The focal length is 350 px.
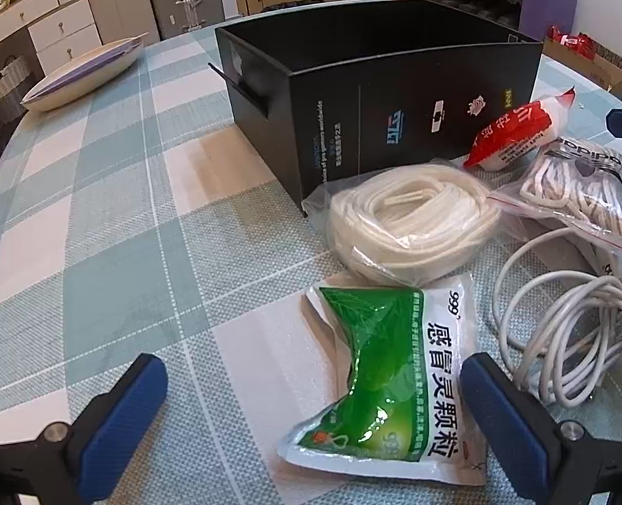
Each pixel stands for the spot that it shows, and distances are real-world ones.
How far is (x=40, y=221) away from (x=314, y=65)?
8.99 inches

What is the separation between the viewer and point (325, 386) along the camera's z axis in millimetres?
119

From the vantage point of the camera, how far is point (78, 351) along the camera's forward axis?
0.433 ft

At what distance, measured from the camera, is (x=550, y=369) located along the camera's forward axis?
0.082 meters

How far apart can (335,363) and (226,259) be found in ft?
0.231

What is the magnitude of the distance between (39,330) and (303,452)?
14.8 centimetres

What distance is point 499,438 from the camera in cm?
7.7

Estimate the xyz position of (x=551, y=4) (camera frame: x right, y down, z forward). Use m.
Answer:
(0.902, -0.939, 0.835)

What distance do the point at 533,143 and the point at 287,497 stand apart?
0.193 metres

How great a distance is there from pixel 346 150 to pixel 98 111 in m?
0.303

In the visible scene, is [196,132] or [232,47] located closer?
[232,47]

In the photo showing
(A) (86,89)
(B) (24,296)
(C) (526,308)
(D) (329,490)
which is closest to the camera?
(D) (329,490)

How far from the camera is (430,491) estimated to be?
0.091m

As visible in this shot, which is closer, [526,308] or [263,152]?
[526,308]

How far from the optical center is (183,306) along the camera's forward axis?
145 mm

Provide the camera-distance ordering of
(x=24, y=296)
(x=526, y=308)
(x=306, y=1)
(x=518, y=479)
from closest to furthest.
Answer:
(x=518, y=479)
(x=526, y=308)
(x=24, y=296)
(x=306, y=1)

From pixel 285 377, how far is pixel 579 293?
10.5cm

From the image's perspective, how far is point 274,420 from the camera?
0.112 metres

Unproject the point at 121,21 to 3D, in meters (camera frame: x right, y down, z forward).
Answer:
(-0.945, -1.145, 1.276)

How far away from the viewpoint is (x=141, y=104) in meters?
0.292

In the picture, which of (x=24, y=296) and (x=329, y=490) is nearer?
(x=329, y=490)

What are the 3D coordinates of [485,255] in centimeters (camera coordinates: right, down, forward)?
(8.2, 0.1, 15.0)

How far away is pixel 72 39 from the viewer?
1.203m
